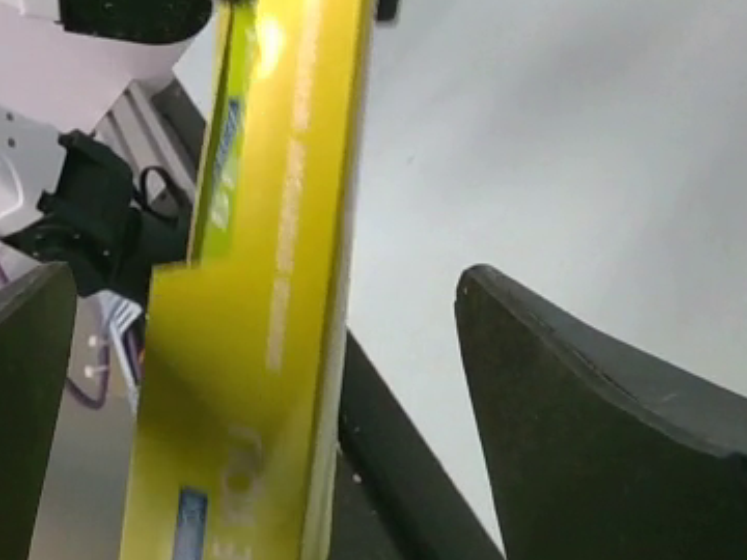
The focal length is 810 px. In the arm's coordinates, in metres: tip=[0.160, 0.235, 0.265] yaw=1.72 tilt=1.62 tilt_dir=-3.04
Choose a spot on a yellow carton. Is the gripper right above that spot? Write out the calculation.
Yellow carton: pixel (227, 525)
Going straight down, the gripper lands at: (264, 276)
Gap right in the image ≈ -0.012 m
Gap up in the image ≈ -0.042 m
Image right, in the arm's axes = (cos(yaw), sin(yaw)) = (cos(1.72), sin(1.72)) = (-0.149, 0.989)
Image up, in the arm's axes = (-sin(yaw), cos(yaw)) = (-0.989, -0.149)
Move = gap right × image right + gap up × image up = -0.012 × (-0.149, 0.989) + (-0.042) × (-0.989, -0.149) = (0.043, -0.006) m
Target = tip + move = (0.160, 0.235) + (0.043, -0.006) = (0.203, 0.229) m
Length of the move = √(0.043² + (-0.006)²) = 0.043 m
Lined up (within 0.02 m)? 0.043 ≥ 0.02, so no
